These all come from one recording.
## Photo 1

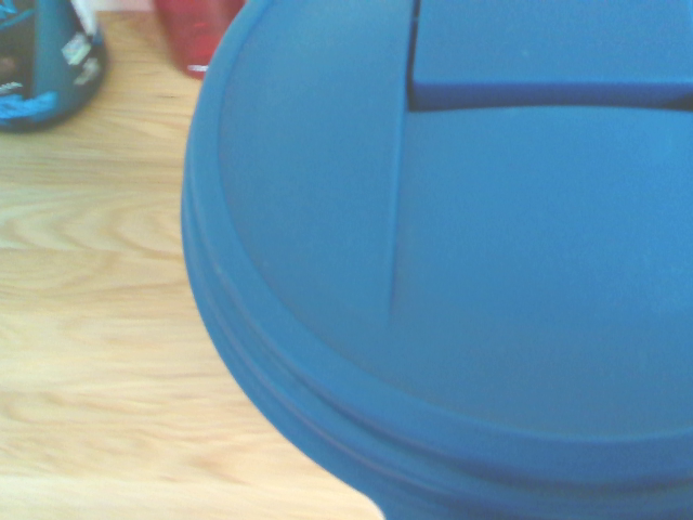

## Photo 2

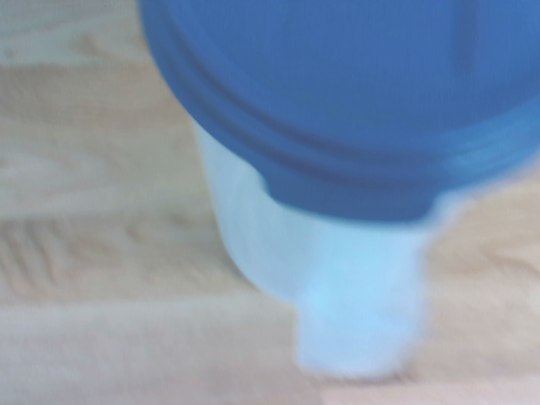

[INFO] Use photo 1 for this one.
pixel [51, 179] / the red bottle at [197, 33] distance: 15.0 cm
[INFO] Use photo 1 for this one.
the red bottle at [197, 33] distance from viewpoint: 49.0 cm
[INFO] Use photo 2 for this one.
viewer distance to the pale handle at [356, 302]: 32.8 cm
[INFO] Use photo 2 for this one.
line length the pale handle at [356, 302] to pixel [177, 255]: 10.1 cm
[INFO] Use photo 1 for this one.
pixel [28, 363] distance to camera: 40.7 cm
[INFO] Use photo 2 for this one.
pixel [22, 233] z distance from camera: 33.3 cm
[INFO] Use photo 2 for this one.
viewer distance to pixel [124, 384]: 30.9 cm
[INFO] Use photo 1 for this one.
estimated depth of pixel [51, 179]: 47.3 cm
